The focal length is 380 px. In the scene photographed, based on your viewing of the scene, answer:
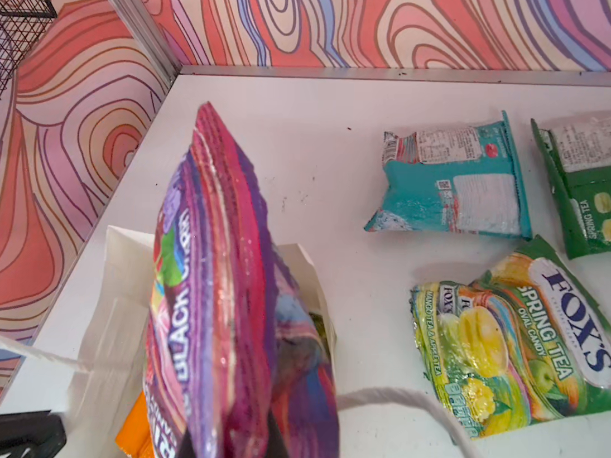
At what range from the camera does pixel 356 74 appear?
1.931ft

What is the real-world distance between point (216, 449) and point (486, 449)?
364 millimetres

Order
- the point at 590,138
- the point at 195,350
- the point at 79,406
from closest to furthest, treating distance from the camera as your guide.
the point at 195,350, the point at 79,406, the point at 590,138

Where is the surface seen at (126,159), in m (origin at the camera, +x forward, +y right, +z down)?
(0.680, -0.354, -0.128)

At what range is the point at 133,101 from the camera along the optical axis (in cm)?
66.2

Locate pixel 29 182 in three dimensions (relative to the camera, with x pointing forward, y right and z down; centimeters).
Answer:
(51.1, -43.3, -6.6)

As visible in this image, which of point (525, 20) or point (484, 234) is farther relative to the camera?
point (525, 20)

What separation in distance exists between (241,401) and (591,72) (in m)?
0.591

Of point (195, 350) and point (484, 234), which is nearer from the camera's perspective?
point (195, 350)

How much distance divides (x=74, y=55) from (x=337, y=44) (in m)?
0.422

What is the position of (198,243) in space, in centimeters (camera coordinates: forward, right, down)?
(8.0, -2.4, 0.3)

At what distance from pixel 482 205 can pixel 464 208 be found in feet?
0.055

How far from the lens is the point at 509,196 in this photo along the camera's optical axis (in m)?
0.423

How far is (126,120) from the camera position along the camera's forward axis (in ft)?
2.159

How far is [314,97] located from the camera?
0.576 meters

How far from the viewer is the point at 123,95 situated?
63.8 cm

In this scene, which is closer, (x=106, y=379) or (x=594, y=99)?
(x=106, y=379)

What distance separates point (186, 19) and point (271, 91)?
20.3 centimetres

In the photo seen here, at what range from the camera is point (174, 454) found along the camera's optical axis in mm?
77

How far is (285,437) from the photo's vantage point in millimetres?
86

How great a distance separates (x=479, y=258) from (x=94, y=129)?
600mm

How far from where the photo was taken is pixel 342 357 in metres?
0.415

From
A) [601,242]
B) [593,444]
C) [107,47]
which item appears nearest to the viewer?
[593,444]
